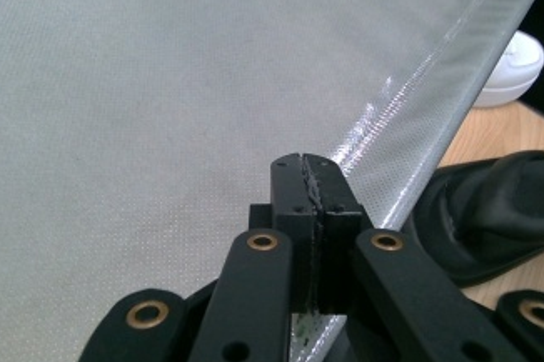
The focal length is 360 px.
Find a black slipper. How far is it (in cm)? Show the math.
Pixel: (503, 207)
Opposite edges: (487, 160), (531, 256)
Span in the image = √((531 - 487)² + (256 - 160)²) = 106 px
Physical span ≈ 9.7 cm
Depth = focal length · physical span / span in the image = 360 · 9.7 / 106 = 32.9 cm
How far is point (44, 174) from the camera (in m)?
0.10
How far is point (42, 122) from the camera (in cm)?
11.3
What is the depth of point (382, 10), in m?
0.18
